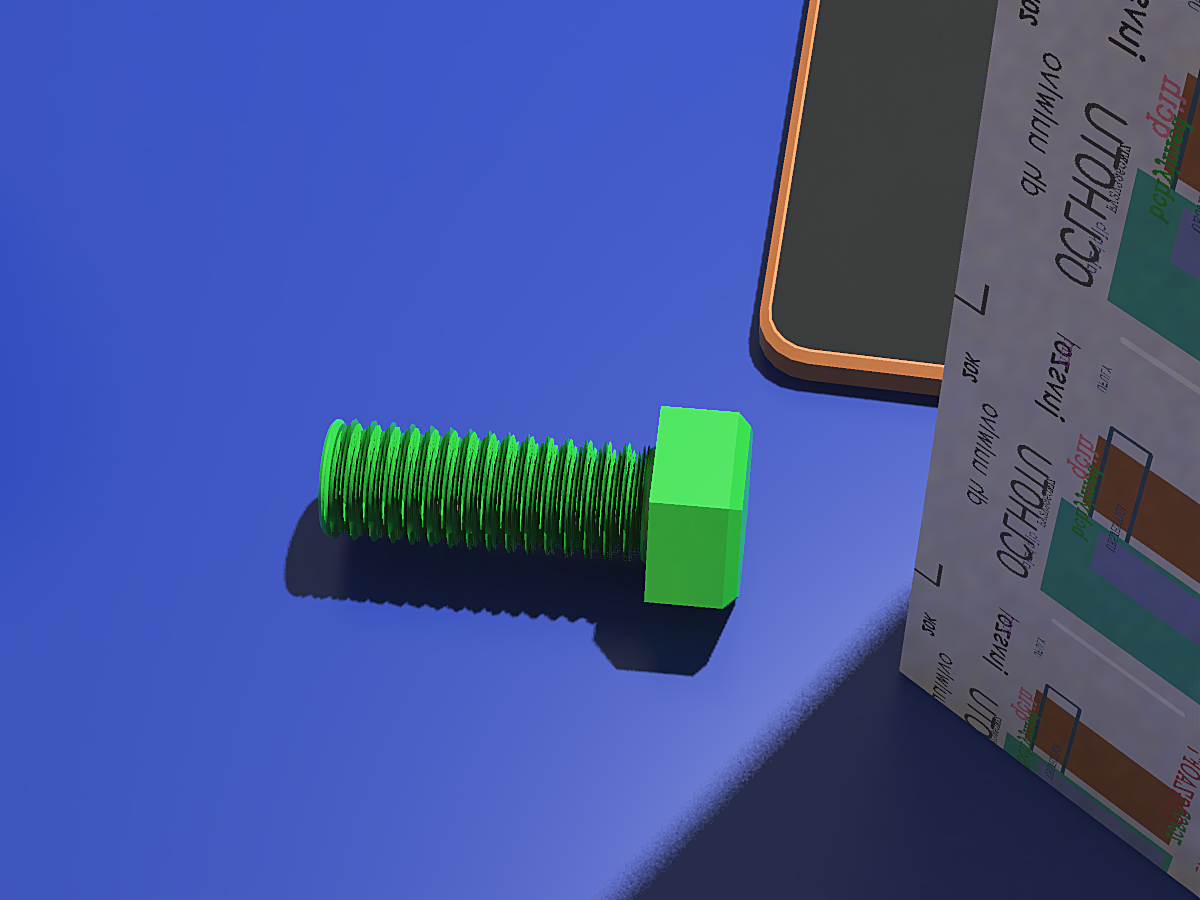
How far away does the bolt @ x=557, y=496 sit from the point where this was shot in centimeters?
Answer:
41.7 centimeters
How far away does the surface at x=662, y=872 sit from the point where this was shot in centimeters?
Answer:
40.6 centimeters
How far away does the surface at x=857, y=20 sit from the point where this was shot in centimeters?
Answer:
48.9 centimeters
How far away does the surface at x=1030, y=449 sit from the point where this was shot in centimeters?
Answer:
34.8 centimeters
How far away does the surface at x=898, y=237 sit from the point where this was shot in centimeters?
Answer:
46.1 centimeters
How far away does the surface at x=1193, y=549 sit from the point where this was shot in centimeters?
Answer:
33.6 centimeters
